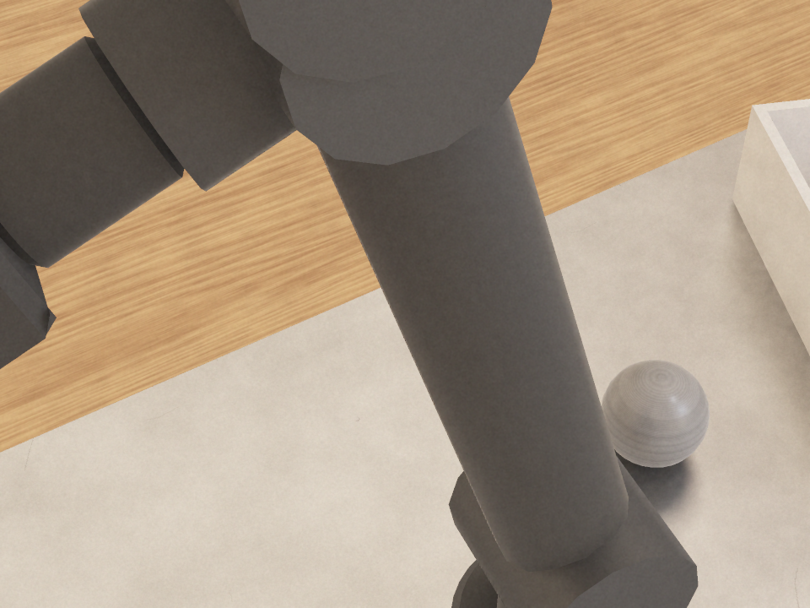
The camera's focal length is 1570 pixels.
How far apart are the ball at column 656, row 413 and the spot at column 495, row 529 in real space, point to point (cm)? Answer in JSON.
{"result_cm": 18.6}
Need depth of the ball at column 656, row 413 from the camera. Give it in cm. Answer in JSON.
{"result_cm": 80.5}
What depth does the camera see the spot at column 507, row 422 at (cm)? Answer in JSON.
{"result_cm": 56.3}
